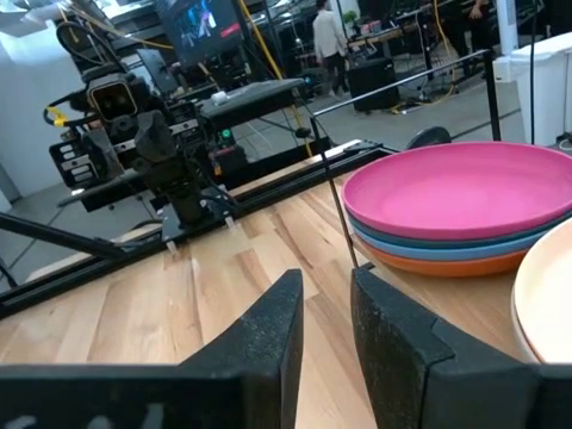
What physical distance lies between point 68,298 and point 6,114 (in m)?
5.306

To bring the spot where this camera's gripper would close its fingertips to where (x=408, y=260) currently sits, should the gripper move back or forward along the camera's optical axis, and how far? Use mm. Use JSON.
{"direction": "forward", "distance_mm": 176}

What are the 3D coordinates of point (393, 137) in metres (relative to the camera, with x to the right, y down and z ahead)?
(0.876, -0.622, 3.117)

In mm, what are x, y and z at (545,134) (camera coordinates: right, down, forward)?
(1543, -478, 2248)

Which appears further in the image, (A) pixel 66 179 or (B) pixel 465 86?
(B) pixel 465 86

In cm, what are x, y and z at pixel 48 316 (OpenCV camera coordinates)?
(-35.2, 15.1, 57.8)

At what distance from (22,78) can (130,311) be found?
5.433 meters

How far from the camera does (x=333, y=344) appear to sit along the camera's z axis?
34.5 cm

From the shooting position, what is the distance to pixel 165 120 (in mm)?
500

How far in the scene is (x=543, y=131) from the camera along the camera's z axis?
224.6cm

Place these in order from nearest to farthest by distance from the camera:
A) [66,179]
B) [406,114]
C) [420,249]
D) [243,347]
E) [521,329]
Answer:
[243,347] → [521,329] → [420,249] → [66,179] → [406,114]

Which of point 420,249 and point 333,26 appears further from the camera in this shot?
point 333,26

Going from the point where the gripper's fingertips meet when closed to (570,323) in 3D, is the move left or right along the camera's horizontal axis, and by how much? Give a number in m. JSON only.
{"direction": "right", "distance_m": 0.140}

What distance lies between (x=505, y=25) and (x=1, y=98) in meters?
5.405

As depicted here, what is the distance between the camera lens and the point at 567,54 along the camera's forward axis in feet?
6.734

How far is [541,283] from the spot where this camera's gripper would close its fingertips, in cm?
18.7

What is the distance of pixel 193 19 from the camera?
125.5 centimetres

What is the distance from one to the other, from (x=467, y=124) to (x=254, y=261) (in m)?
2.803

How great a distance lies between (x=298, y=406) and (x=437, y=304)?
133 mm

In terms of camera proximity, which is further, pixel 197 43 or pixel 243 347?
pixel 197 43

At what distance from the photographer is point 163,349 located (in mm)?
417

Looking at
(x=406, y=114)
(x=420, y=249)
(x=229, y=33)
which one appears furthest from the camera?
(x=406, y=114)

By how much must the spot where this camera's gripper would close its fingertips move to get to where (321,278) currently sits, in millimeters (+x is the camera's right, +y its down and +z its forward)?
(28, 54, 336)

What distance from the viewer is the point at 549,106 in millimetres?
2181

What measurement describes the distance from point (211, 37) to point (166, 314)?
3.254 ft

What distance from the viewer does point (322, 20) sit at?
12.964ft

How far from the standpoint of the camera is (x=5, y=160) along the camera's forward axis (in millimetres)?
4894
